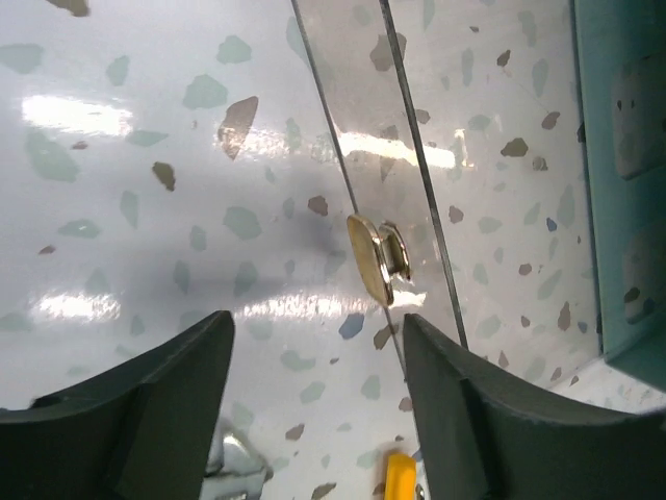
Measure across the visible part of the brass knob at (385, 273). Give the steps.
Real span ≈ 3.1 cm
Endpoints: (373, 224), (393, 300)
Span in pixels = √((393 - 373)² + (300 - 224)²) = 79 px
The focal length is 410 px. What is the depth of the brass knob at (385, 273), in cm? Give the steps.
Distance = focal length × real span / span in pixels = 410 × 3.1 / 79 = 16.1 cm
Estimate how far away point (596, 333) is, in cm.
28.8
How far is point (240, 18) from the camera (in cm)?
16.2
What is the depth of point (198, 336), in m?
0.11
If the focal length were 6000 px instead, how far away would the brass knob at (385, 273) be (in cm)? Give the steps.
Distance = focal length × real span / span in pixels = 6000 × 3.1 / 79 = 235.4 cm
